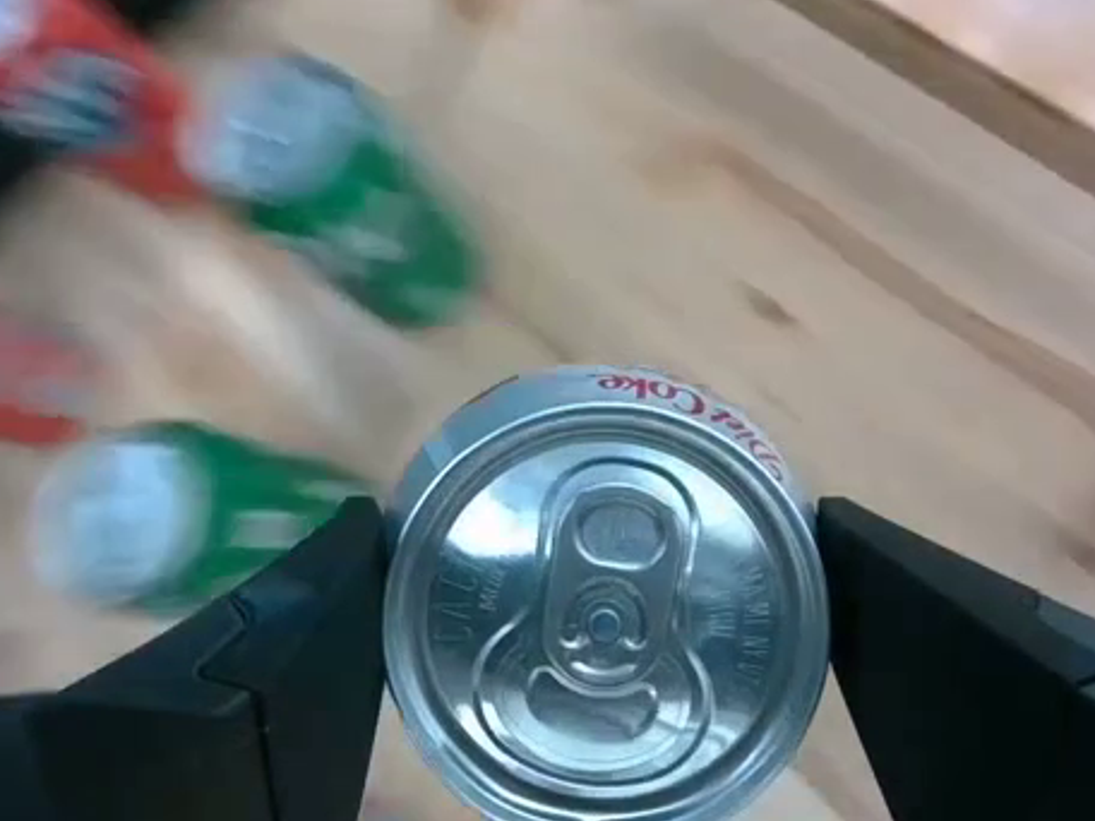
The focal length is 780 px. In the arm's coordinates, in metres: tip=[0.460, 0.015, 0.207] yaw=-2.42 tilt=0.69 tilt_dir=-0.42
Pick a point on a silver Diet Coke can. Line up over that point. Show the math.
Silver Diet Coke can: at (601, 610)
Going straight down, the gripper lands at: (627, 539)
Offset right in the image ≈ -0.001 m
Offset up in the image ≈ -0.010 m
Image right, in the arm's axes = (cos(yaw), sin(yaw)) = (cos(-2.42), sin(-2.42)) = (-0.751, -0.661)
Image up, in the arm's axes = (-sin(yaw), cos(yaw)) = (0.661, -0.751)
Move = offset right · image right + offset up · image up = -0.001 · (-0.751, -0.661) + (-0.010) · (0.661, -0.751) = (-0.006, 0.008) m
Goal = tip + move = (0.460, 0.015) + (-0.006, 0.008) = (0.454, 0.023) m
Distance to move = √((-0.006)² + 0.008²) = 0.010 m
Already lined up (within 0.02 m)? 0.010 < 0.02, so yes
